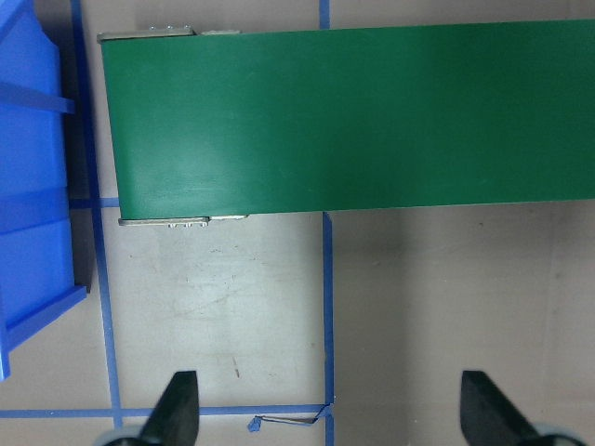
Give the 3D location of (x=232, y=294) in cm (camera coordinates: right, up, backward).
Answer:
(-7.2, -7.5, -46.5)

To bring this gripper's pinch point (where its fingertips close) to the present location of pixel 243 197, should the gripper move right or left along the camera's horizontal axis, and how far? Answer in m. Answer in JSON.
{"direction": "left", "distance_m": 0.062}

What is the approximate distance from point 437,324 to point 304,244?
170mm

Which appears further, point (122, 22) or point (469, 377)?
point (122, 22)

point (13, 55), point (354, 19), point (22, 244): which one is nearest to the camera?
point (13, 55)

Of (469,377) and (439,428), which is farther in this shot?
(439,428)

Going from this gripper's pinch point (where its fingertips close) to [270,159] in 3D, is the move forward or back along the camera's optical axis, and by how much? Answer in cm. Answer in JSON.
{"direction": "forward", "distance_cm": 21.2}

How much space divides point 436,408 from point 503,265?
178mm

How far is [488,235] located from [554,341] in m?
0.144

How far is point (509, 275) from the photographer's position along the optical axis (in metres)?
0.462

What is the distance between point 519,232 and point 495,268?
1.74 inches

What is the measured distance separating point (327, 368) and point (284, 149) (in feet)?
0.830

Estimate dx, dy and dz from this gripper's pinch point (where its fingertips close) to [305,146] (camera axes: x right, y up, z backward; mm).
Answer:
(-8, 125, -210)

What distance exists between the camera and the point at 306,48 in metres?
0.358

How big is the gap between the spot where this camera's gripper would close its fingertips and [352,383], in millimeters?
346

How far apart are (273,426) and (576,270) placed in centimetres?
37.4

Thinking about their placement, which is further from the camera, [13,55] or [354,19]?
[354,19]

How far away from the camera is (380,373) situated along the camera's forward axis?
480mm

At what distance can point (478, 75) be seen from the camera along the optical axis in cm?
36.1

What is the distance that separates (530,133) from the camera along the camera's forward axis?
36.8cm

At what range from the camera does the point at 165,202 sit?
1.240ft

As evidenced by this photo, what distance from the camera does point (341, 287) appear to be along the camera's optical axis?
464mm

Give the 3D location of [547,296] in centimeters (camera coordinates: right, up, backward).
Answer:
(26.7, -7.8, -46.5)

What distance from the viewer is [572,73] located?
0.360 metres

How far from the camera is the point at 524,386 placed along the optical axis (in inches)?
18.99

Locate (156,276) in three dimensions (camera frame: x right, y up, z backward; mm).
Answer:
(-153, -55, -462)

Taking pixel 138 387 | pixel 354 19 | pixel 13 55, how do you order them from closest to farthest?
pixel 13 55
pixel 354 19
pixel 138 387
